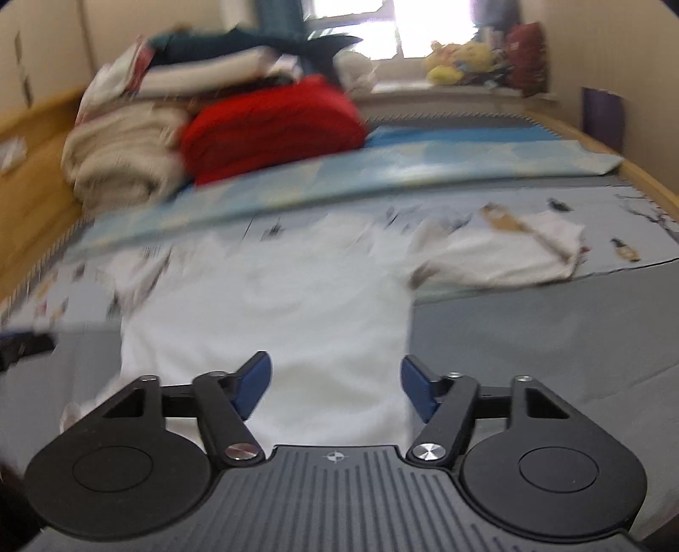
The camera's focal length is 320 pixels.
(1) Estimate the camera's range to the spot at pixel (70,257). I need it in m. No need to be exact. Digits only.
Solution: 0.79
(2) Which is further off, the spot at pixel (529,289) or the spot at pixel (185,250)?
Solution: spot at pixel (185,250)
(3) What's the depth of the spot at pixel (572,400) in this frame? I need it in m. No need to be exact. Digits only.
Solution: 0.25
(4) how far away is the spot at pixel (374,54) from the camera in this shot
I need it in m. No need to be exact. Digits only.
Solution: 1.78
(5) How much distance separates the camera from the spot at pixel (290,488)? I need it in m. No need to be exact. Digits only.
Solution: 0.05
